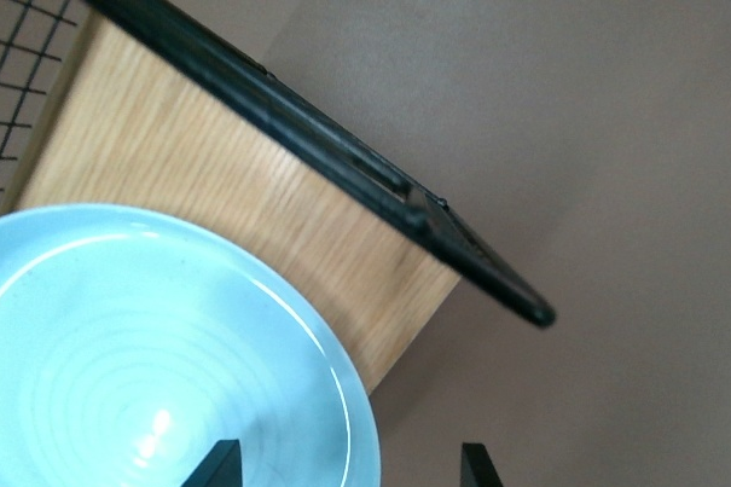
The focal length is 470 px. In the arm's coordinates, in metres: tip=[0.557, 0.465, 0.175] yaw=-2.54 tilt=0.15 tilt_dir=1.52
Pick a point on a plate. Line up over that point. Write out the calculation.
Plate: pixel (152, 343)
Where the gripper would land: (357, 447)
Gap right in the picture ≈ -0.078 m
Gap up in the picture ≈ 0.037 m
Picture right, in the arm's axes = (cos(yaw), sin(yaw)) = (cos(-2.54), sin(-2.54)) = (-0.824, -0.566)
Picture up, in the arm's axes = (-sin(yaw), cos(yaw)) = (0.566, -0.824)
Move = gap right × picture right + gap up × picture up = -0.078 × (-0.824, -0.566) + 0.037 × (0.566, -0.824) = (0.085, 0.014) m
New position = tip + move = (0.557, 0.465) + (0.085, 0.014) = (0.642, 0.479) m
Distance to move = √(0.085² + 0.014²) = 0.086 m
Lined up to begin with (within 0.02 m)? 0.086 ≥ 0.02, so no
